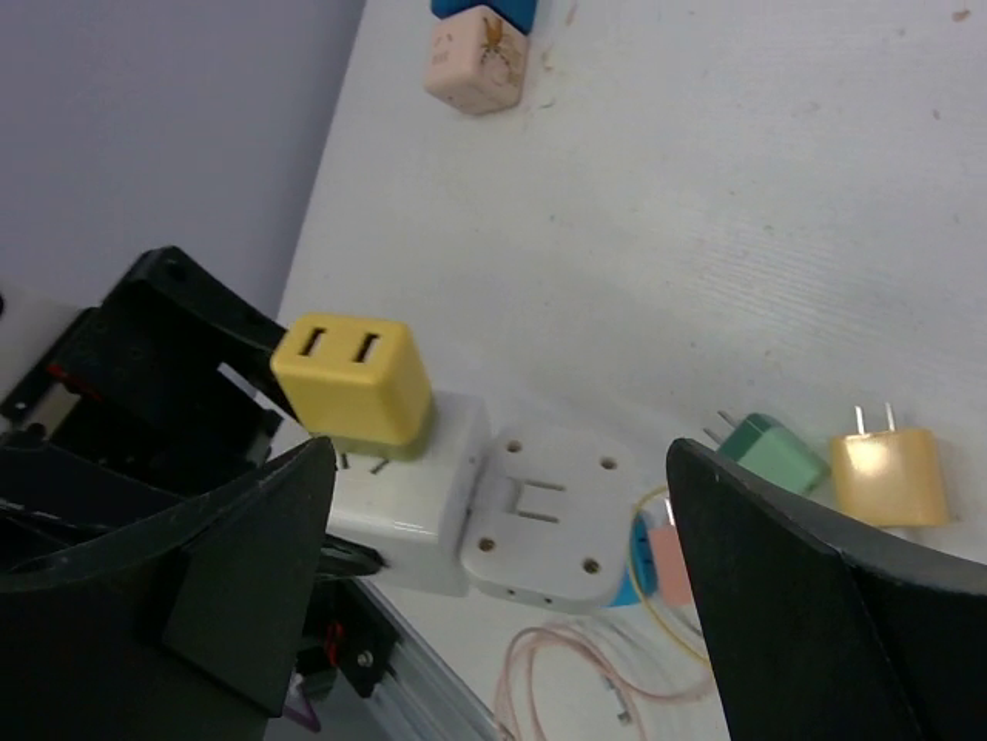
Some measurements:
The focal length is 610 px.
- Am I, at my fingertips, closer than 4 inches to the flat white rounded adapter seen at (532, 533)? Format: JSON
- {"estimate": true}
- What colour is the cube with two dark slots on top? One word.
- Yellow
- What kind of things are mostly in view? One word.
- Adapters
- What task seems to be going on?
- Plugging adapters into a white block
